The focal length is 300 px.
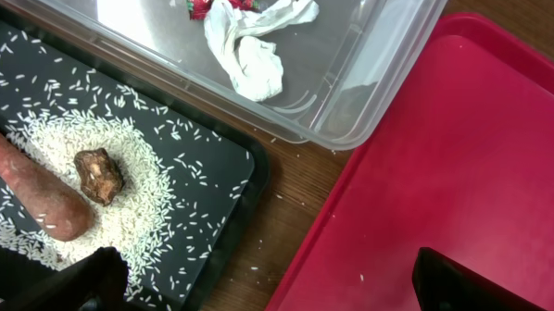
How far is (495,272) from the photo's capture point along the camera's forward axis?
293 mm

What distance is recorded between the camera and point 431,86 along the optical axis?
27.6 cm

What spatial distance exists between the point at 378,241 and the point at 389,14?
191 mm

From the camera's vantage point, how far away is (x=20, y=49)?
0.233 meters

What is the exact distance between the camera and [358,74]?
214mm

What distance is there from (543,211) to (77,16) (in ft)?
1.473

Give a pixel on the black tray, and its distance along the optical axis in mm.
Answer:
(223, 156), 256 mm

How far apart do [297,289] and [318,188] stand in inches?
3.65

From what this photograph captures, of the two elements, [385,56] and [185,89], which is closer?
[385,56]

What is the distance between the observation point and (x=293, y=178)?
26.7 centimetres

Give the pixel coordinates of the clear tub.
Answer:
(362, 92)

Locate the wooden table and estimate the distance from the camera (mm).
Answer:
(293, 217), 269 mm

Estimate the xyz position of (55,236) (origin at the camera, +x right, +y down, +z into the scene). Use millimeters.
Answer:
(-163, 60, 215)

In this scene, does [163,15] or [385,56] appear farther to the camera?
[163,15]

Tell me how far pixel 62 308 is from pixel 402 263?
278mm

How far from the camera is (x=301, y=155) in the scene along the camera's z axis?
0.267m

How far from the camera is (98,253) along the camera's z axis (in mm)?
84

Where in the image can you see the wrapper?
(214, 1)

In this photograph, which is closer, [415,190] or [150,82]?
[150,82]

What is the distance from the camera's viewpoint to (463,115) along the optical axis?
281 mm

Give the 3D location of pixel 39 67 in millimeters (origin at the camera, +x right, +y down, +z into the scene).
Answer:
(-191, -71, 235)
